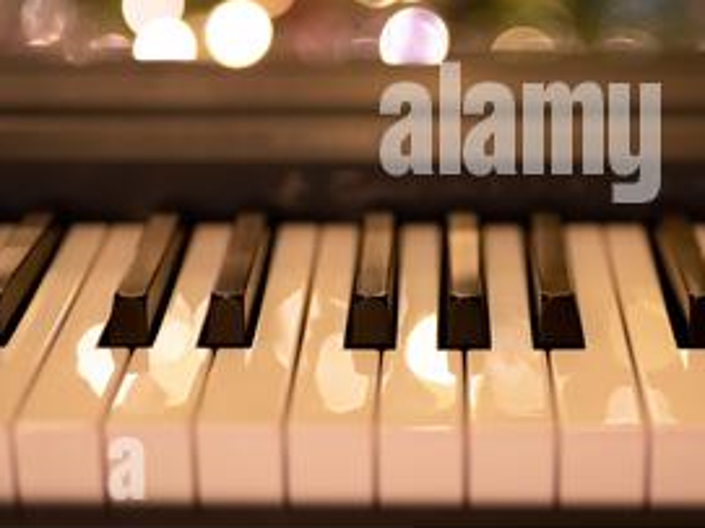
distance the black piano key at x=375, y=287 and the white piano key at x=675, y=386
A) 53 millimetres
B) 99 millimetres
C) 28 millimetres
D) 186 millimetres
-> B)
What distance separates the black piano key at x=375, y=287 from the camera?
A) 347 millimetres
B) 668 millimetres
-> B)
Which of these is closer to the viewer: the surface at x=612, y=414 or the surface at x=349, y=81?
A) the surface at x=349, y=81
B) the surface at x=612, y=414
-> B)
please estimate depth for the white piano key at x=675, y=386
A) 627 millimetres
B) 307 millimetres
-> A)
Depth of the surface at x=183, y=240 from the viewer?
A) 715 millimetres
B) 1204 millimetres
-> A)
